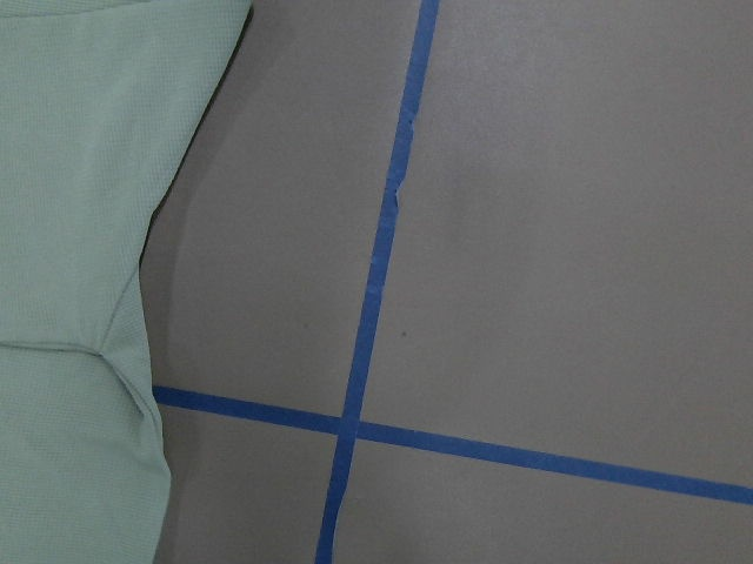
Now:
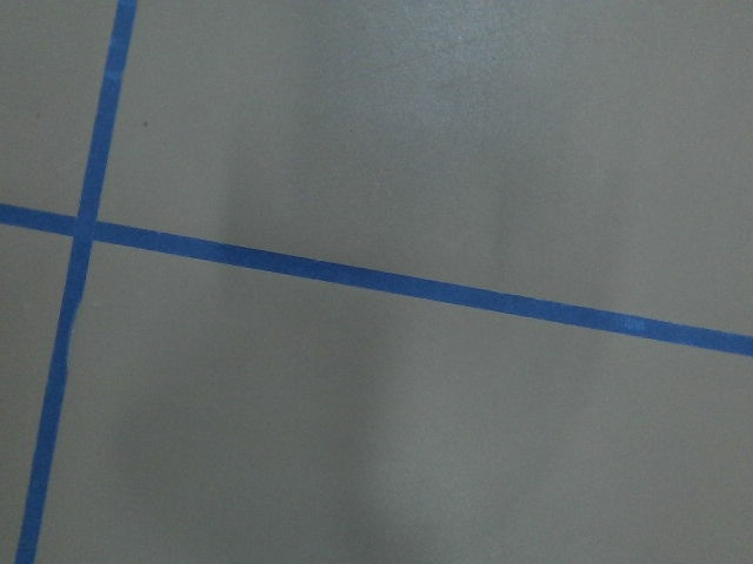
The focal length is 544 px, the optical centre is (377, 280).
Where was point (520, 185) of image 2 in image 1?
[732, 385]
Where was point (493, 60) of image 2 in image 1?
[709, 275]
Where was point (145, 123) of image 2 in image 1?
[403, 333]
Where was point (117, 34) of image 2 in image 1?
[377, 253]
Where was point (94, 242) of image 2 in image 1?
[357, 440]
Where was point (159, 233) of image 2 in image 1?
[415, 431]
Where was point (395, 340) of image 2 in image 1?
[623, 524]
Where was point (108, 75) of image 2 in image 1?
[370, 290]
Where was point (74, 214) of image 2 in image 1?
[339, 415]
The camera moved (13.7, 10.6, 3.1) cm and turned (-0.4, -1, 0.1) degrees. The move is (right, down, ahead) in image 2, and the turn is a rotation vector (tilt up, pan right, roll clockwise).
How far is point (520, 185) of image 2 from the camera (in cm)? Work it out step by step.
Same point in image 1: (732, 385)
Lens distortion: small
With the camera's turn undone = (732, 385) rotated by (0.4, 1, -0.1) degrees = (745, 382)
Disparity in x = 745 - 520 = 225 px
Pixels from centre = 745 - 377 = 368 px
Depth = (focal length * move right - pixels from centre * move ahead) / disparity = (544 * 13.7 - 368 * 3.1) / 225 = (7452.8 - 1140.8) / 225 = 6312 / 225 = 28.1 cm
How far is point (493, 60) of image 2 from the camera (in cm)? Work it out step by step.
Same point in image 1: (709, 275)
Lens distortion: small
With the camera's turn undone = (709, 275) rotated by (0.4, 1, -0.1) degrees = (722, 271)
Disparity in x = 722 - 493 = 229 px
Pixels from centre = 722 - 377 = 345 px
Depth = (focal length * move right - pixels from centre * move ahead) / disparity = (544 * 13.7 - 345 * 3.1) / 229 = (7452.8 - 1069.5) / 229 = 6383.3 / 229 = 27.9 cm
